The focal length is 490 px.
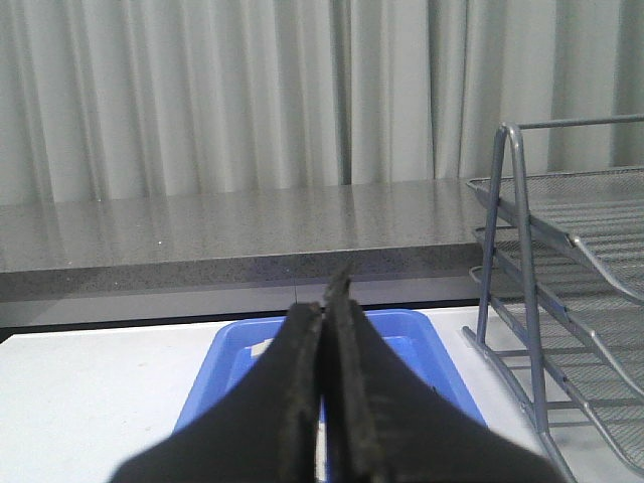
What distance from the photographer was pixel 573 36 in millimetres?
1169

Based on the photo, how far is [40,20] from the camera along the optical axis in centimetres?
115.2

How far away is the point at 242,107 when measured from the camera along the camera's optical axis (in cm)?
119.7

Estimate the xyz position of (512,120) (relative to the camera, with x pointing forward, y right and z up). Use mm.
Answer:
(1205, 461, 240)

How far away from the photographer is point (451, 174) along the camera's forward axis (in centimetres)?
121.6

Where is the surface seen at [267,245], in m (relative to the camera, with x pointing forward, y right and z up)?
(0.744, -0.084, -0.039)

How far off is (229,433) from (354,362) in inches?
1.04

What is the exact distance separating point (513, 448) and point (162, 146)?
1.222 meters

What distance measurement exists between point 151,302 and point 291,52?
70.7cm

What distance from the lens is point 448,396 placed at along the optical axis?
464 millimetres

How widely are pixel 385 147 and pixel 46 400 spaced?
902 millimetres

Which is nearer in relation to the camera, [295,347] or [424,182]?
[295,347]

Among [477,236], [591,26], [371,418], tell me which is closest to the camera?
[371,418]

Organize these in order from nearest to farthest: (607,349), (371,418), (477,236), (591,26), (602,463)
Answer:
1. (371,418)
2. (607,349)
3. (602,463)
4. (477,236)
5. (591,26)

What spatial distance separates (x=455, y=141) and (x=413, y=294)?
23.45 inches

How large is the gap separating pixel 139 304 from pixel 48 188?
72.0 cm

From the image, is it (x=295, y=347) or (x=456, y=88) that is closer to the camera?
(x=295, y=347)

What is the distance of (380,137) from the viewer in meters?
1.221

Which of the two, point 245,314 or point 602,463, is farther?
point 245,314

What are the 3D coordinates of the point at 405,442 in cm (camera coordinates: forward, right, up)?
(6.3, 1.0, -2.8)

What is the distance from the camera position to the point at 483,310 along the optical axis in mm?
559

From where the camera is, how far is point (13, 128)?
1.217 m

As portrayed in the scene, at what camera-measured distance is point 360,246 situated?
2.319 ft
